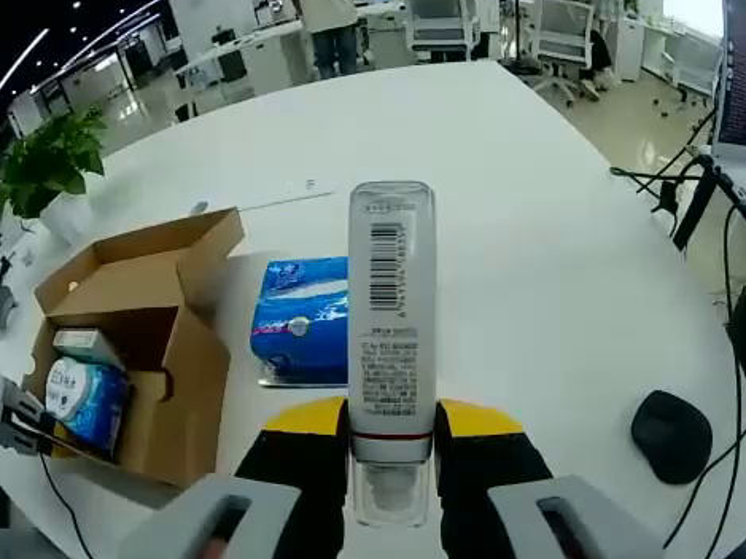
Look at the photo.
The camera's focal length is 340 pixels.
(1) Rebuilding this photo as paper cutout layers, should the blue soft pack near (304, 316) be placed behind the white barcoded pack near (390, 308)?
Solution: Yes
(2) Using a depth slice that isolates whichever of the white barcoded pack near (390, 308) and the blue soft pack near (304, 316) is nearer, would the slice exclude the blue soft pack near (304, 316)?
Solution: Yes
